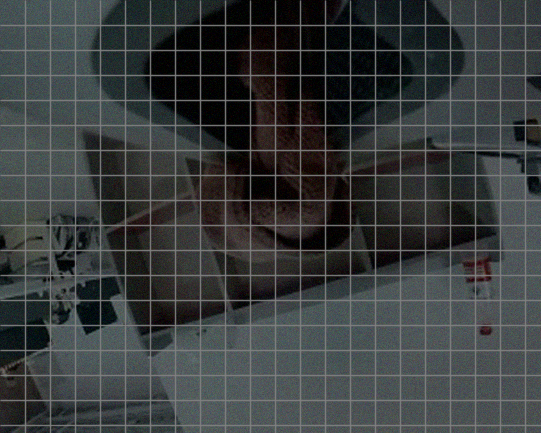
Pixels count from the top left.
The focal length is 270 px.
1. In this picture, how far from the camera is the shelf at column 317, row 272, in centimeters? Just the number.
67.1
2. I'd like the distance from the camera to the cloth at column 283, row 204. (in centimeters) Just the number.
9.5
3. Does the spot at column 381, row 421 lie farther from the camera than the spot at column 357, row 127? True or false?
True
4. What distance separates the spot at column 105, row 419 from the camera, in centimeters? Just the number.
308.9
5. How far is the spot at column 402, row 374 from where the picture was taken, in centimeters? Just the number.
60.9
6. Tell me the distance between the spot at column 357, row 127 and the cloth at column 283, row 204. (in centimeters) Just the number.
3.5
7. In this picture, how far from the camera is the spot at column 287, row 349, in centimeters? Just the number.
66.1
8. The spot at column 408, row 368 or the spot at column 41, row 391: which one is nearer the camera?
spot at column 408, row 368
